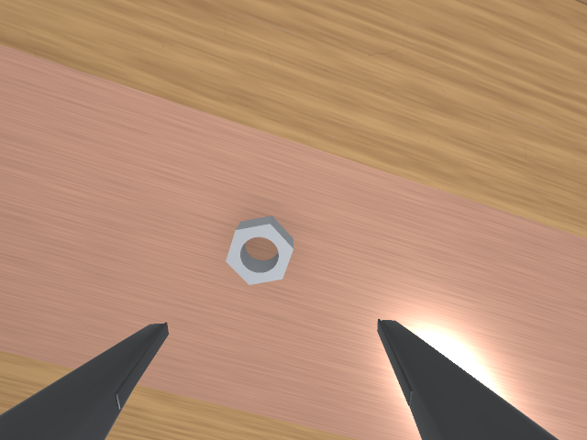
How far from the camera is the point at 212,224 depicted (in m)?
0.212

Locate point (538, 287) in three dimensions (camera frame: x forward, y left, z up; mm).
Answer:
(226, -181, -50)

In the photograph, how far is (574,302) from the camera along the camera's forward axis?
230 mm

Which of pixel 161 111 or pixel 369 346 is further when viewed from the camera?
pixel 369 346

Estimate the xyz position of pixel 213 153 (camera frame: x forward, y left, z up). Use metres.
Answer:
(0.199, 0.052, 0.043)

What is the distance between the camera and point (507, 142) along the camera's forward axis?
0.652 ft

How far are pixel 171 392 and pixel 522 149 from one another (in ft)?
1.033

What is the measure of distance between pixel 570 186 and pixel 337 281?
16.9 centimetres

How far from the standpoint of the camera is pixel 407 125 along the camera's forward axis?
0.196 meters

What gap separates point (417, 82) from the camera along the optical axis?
7.43 inches

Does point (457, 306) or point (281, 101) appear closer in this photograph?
point (281, 101)

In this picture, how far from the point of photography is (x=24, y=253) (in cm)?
21.7

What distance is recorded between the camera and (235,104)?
19.2 cm

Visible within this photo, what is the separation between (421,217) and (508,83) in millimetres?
96

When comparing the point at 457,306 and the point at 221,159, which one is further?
the point at 457,306

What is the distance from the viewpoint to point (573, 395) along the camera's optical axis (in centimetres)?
25.3

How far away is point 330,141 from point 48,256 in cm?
21.3
